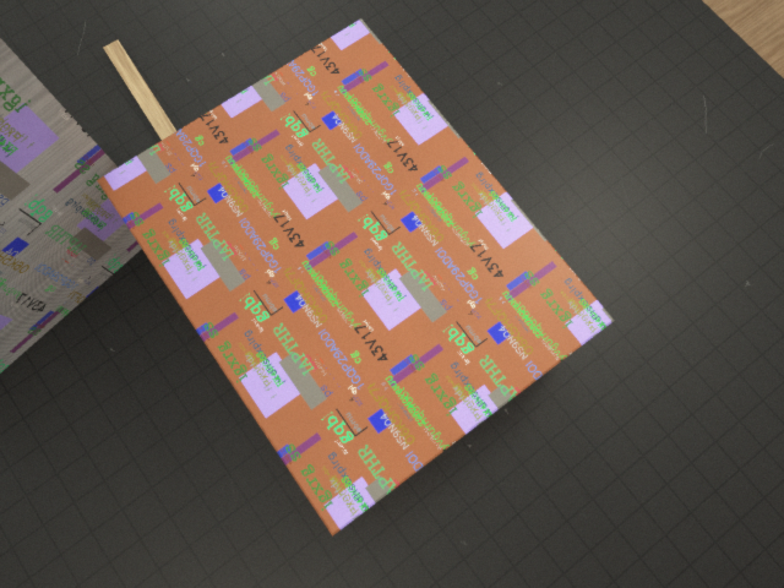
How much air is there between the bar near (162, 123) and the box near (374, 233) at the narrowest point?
4.3 cm.

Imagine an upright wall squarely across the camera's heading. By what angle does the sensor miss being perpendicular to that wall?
15 degrees.

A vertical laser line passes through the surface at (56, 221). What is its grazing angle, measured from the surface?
0 degrees.

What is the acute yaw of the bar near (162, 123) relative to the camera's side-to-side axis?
56 degrees.

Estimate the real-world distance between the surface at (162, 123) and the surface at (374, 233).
18.0 cm.

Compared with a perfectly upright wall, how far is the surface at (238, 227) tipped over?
90 degrees.

